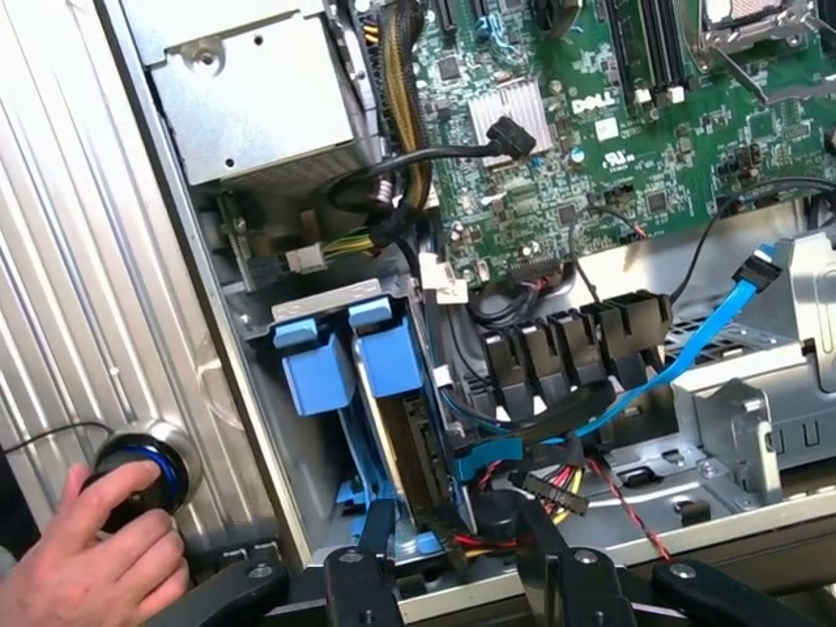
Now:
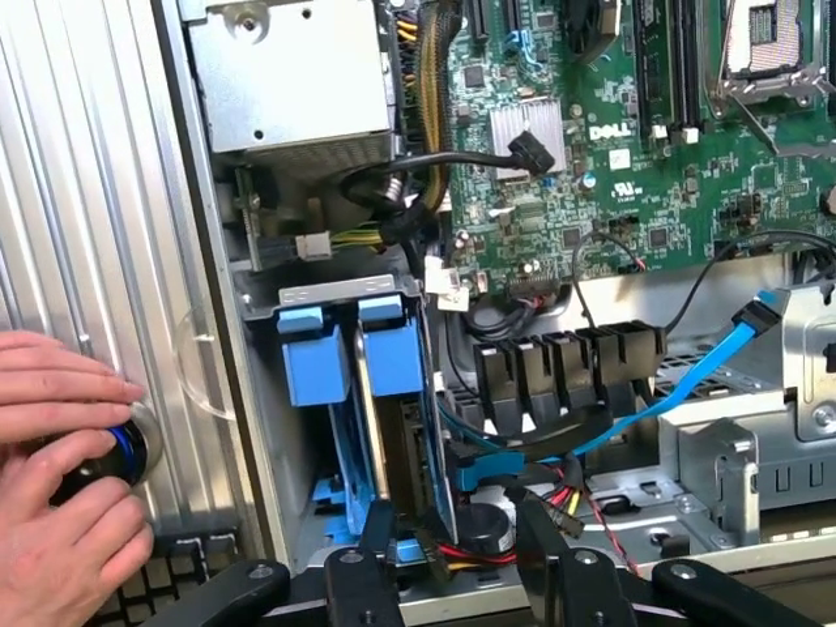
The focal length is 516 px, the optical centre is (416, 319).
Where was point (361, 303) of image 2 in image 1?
[351, 310]
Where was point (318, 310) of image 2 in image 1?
[310, 321]
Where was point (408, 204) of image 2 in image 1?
[395, 205]
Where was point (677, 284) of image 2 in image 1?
[683, 246]
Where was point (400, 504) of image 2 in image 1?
[416, 499]
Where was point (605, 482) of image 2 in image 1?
[625, 455]
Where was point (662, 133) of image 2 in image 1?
[646, 97]
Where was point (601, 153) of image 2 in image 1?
[587, 125]
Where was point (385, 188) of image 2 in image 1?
[376, 191]
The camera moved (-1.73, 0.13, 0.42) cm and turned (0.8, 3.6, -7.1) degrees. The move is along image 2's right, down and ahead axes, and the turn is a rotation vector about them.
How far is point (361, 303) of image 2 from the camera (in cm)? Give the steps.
Match in image 1: (351, 310)
Lens distortion: small
Corrected for the turn = (351, 310) rotated by (-0.8, -3.6, 7.1) degrees = (319, 307)
Shift in x = 319 − 361 = -42 px
Pixels from centre = 319 − 416 = -97 px
Depth = (focal length × move right − pixels from centre × move ahead) ÷ shift = (516 × (-1.73) − (-97) × 0.42) ÷ (-42) = (-892.68 − (-40.74)) ÷ (-42) = -851.94 ÷ (-42) = 20.3 cm
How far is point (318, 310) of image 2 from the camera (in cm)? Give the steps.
Match in image 1: (310, 321)
Lens distortion: small
Corrected for the turn = (310, 321) rotated by (-0.8, -3.6, 7.1) degrees = (276, 313)
Shift in x = 276 − 318 = -42 px
Pixels from centre = 276 − 416 = -140 px
Depth = (focal length × move right − pixels from centre × move ahead) ÷ shift = (516 × (-1.73) − (-140) × 0.42) ÷ (-42) = (-892.68 − (-58.8)) ÷ (-42) = -833.88 ÷ (-42) = 19.9 cm
